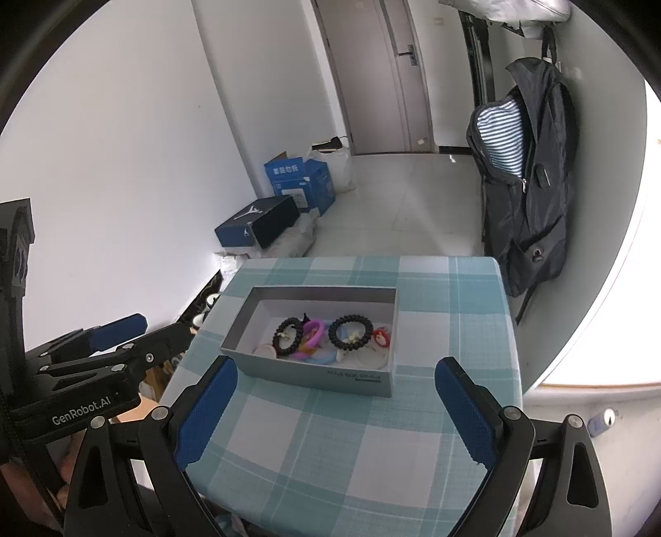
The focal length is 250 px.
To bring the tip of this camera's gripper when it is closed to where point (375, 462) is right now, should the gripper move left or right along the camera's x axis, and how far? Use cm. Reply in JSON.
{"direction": "right", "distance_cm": 3.4}

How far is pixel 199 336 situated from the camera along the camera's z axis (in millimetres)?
356

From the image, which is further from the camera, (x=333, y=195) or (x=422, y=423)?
(x=333, y=195)

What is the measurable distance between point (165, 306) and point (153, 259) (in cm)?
21.0

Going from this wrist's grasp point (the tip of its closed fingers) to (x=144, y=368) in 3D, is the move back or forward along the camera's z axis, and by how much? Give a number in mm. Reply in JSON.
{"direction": "back", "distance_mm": 27}

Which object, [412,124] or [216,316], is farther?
[412,124]

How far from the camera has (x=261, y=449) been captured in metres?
0.221

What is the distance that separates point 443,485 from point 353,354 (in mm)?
175

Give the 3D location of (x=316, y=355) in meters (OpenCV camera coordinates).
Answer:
(-0.024, 0.080, 0.286)

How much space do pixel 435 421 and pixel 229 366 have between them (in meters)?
0.202

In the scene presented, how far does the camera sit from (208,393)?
0.258 ft

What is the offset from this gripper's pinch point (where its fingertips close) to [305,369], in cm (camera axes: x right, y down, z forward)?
(-3.1, 4.0, 9.8)

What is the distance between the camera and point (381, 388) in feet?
0.734

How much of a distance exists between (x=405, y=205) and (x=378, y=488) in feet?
4.655

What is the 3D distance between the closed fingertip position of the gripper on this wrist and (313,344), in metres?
0.146

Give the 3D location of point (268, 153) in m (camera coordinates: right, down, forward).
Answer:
(-0.422, -0.822, 1.377)

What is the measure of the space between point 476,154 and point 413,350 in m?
0.312

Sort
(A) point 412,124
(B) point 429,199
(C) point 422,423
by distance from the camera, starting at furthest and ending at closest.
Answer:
1. (A) point 412,124
2. (B) point 429,199
3. (C) point 422,423

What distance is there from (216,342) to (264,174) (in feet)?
4.297

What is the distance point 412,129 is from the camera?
1.973 metres

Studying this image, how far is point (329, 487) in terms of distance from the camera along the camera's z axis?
0.183 metres

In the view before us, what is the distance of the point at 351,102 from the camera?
197.9 centimetres

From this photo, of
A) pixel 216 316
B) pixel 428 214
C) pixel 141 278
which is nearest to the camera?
pixel 216 316

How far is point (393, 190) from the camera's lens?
1558mm

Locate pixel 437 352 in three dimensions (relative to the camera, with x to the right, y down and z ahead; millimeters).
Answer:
(111, 73, 260)

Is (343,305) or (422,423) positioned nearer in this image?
(422,423)

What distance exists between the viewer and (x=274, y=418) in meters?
0.247
